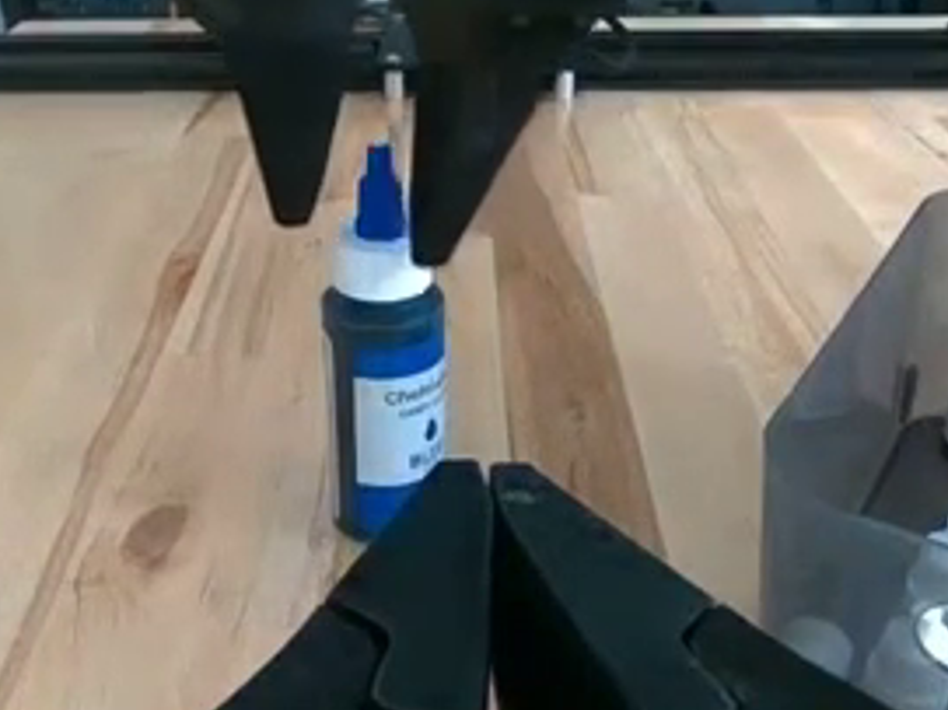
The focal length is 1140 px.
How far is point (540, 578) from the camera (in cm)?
7.9
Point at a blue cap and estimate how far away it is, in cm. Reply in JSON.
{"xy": [379, 222], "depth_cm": 30.3}
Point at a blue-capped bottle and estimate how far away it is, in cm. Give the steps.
Position in the image: (379, 306)
Edges: (330, 341), (442, 341)
Size in the image = 442 - 330 = 112 px
Real size ~ 3.1 cm
Distance from the camera = focal length * real size / size in the image = 1140 * 3.1 / 112 = 31.6 cm
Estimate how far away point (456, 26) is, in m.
0.251
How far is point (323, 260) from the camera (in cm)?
51.6
